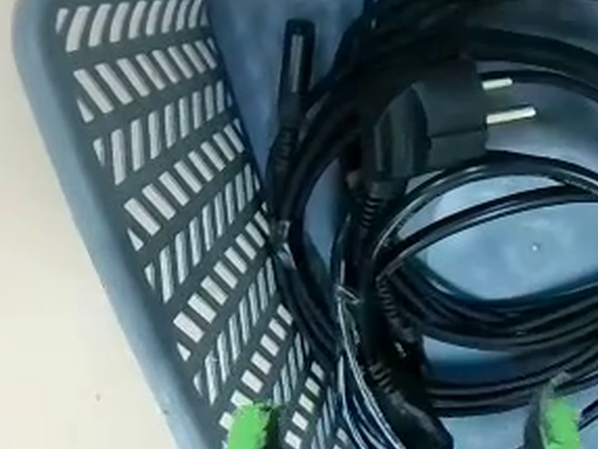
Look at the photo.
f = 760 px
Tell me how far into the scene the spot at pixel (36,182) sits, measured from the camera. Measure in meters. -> 0.330
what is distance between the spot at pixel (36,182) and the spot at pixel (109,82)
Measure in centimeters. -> 14.5
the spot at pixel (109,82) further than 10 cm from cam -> yes
